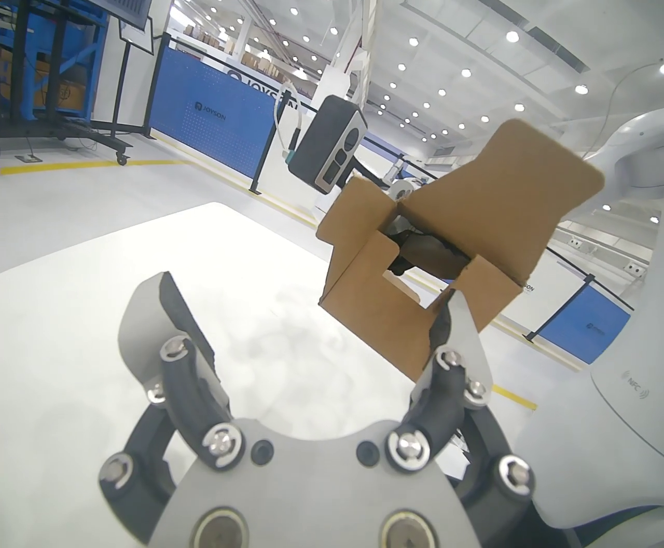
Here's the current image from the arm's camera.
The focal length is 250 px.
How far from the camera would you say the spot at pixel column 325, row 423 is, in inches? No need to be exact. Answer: The camera is 12 in from the spot at pixel column 325, row 423.
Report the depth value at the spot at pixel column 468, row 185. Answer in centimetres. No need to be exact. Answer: About 10 cm.
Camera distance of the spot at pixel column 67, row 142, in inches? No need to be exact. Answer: Maybe 75 in.
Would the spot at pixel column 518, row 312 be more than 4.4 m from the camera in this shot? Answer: No
